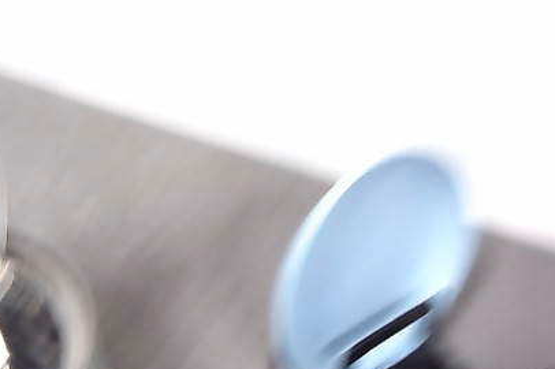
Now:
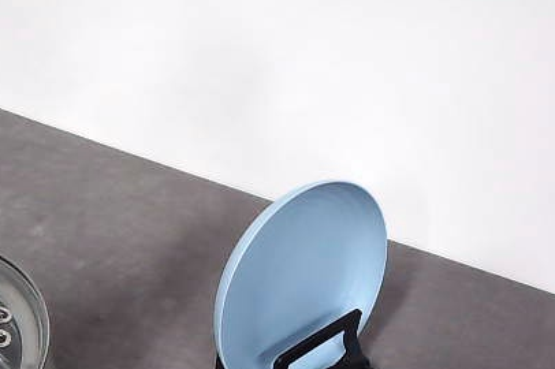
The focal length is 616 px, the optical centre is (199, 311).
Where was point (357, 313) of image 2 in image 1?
[434, 300]
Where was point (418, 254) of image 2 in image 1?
[500, 231]
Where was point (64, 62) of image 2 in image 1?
[107, 30]
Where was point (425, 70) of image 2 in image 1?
[512, 25]
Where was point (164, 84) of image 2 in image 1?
[214, 50]
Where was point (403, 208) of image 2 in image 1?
[481, 182]
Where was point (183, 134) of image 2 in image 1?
[234, 105]
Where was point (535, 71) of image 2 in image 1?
out of view
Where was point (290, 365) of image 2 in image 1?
[356, 362]
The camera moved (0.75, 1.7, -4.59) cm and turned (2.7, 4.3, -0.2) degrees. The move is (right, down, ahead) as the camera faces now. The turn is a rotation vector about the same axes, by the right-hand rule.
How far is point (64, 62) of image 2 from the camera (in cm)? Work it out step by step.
Same point in image 1: (107, 30)
Lens distortion: small
Without the rotation = (107, 30) rotated by (-2.7, -4.3, 0.2) degrees = (62, 60)
Shift in x = 62 - 64 = -2 px, too small to triangulate
Depth by eye ~ 82.8 cm
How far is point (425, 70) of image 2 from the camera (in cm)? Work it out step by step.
Same point in image 1: (512, 25)
Lens distortion: small
Without the rotation = (512, 25) rotated by (-2.7, -4.3, 0.2) degrees = (451, 69)
Shift in x = 451 - 425 = 26 px
Pixels from centre = 451 - 199 = 252 px
Depth = (focal length * move right - pixels from centre * move ahead) / shift = (616 * 0.75 - 252 * (-4.59)) / 26 = (462 - (-1156.68)) / 26 = 1618.68 / 26 = 62.3 cm
